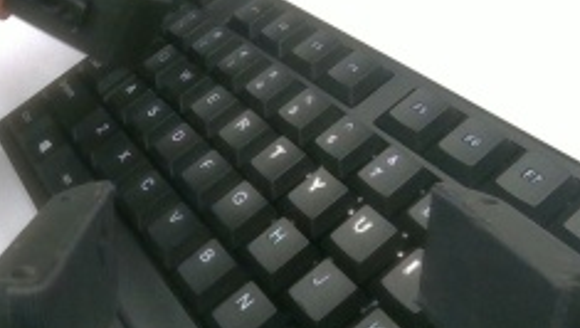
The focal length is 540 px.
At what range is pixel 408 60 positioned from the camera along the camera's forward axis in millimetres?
211

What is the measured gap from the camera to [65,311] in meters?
0.07

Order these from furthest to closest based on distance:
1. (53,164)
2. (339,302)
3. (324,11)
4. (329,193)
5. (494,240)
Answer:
(324,11) → (53,164) → (329,193) → (339,302) → (494,240)

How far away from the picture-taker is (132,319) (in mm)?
146

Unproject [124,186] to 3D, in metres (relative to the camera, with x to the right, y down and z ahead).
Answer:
(-0.057, 0.008, 0.177)

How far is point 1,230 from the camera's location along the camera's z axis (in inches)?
7.86

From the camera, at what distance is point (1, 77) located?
26.1cm

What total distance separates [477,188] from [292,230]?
5.1 centimetres

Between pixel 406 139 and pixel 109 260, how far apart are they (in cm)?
10.1

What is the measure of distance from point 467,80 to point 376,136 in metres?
0.05

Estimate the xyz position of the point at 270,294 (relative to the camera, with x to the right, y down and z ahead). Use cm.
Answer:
(-0.6, 3.5, 14.4)

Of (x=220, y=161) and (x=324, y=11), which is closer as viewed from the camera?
(x=220, y=161)

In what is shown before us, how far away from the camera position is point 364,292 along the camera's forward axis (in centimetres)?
13.9

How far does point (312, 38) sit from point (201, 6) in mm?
62

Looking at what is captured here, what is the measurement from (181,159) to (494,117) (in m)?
0.10

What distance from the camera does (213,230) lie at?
0.531 feet

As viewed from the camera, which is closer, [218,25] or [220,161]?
[220,161]

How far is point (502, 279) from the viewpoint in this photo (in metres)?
0.08

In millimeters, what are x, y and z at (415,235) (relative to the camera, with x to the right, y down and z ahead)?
(32, 19, 145)

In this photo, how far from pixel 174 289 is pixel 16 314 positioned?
0.09 meters

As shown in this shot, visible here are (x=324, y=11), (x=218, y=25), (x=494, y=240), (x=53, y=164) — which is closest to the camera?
(x=494, y=240)

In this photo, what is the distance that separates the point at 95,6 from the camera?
138 millimetres

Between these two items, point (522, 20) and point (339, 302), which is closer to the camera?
point (339, 302)
